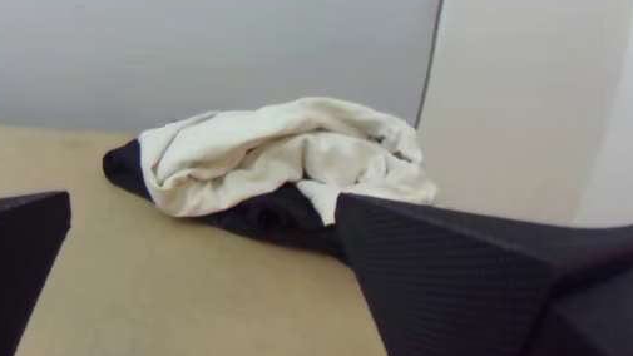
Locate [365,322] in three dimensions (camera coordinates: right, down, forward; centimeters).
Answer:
(4.1, 11.1, 31.7)

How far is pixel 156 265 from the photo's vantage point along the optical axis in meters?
0.317

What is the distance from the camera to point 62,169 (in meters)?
0.399

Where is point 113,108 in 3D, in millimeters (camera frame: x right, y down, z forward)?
(-284, -94, 552)

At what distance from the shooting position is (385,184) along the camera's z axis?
375 millimetres

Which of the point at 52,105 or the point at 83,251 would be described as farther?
the point at 52,105

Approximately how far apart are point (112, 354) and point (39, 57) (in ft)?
1.451

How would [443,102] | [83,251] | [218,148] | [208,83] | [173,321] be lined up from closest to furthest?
1. [173,321]
2. [83,251]
3. [218,148]
4. [208,83]
5. [443,102]

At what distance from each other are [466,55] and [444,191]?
295 mm

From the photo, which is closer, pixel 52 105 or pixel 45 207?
pixel 45 207

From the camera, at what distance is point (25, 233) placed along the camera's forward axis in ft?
0.235

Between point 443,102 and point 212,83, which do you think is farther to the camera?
point 443,102

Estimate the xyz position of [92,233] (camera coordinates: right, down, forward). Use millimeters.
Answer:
(-183, 53, 325)

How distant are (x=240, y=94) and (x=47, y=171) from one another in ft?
1.049

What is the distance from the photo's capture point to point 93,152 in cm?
45.6

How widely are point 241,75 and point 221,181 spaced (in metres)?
0.292

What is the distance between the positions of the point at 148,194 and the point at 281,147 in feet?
0.455

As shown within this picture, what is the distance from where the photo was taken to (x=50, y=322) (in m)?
0.227

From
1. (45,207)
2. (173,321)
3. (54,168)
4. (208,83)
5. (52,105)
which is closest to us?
(45,207)

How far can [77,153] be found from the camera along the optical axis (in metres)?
0.441

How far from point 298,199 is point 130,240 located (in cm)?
14.4

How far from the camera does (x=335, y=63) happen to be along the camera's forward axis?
68.1 centimetres

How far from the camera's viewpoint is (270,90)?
65.0cm
